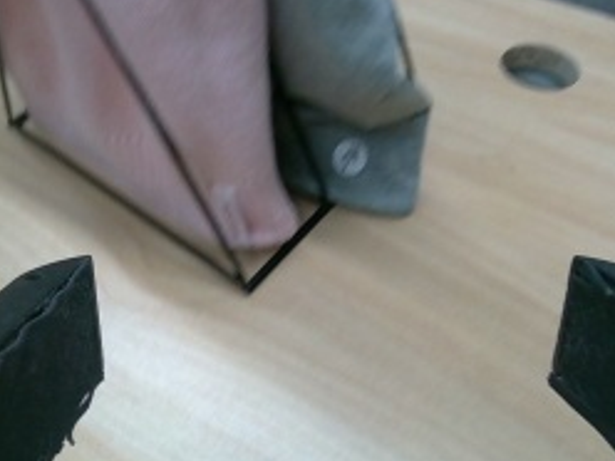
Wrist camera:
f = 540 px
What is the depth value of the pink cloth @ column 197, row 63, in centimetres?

19.6 centimetres

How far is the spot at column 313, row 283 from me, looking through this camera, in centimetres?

25.4 centimetres

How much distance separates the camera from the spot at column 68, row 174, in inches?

11.5 inches

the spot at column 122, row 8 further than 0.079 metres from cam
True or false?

true

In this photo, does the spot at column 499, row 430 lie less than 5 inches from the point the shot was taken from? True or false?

false

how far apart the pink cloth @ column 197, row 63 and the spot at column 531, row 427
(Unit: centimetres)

19.0 centimetres

